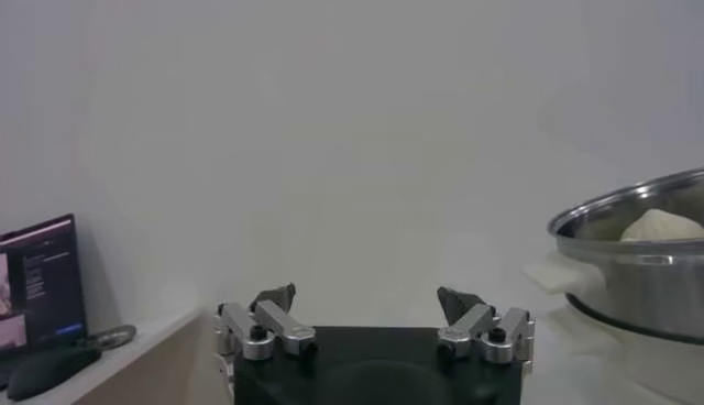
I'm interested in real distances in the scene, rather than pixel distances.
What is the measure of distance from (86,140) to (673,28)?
1.050 m

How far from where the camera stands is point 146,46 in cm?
67.1

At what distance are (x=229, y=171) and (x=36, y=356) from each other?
1.231 ft

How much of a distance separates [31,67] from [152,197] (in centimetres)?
35.1

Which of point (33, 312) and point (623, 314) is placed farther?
point (33, 312)

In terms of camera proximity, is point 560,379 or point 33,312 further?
point 33,312

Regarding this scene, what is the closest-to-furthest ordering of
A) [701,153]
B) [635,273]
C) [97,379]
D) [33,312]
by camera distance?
[635,273] < [97,379] < [701,153] < [33,312]

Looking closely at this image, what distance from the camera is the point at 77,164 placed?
698 mm

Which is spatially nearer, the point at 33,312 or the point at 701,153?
the point at 701,153

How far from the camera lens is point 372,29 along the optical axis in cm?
62.6

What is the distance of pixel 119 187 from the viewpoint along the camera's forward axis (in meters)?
0.691

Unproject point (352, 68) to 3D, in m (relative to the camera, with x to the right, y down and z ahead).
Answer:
(0.001, -0.244, 0.633)

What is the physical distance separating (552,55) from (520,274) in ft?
1.221

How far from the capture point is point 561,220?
0.431 meters

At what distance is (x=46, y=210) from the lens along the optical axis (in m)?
0.710

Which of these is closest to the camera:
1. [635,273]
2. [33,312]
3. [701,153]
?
[635,273]

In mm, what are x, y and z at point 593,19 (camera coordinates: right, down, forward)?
(397, -311, 591)

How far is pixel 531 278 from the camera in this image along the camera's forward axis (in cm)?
34.8

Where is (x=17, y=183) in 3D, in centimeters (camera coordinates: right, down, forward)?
(-66.5, -5.0, 71.4)

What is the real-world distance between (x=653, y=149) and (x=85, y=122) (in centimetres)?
102.1

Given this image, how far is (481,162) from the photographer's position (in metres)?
0.620

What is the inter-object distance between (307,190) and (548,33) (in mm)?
485

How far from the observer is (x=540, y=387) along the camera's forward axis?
464 mm
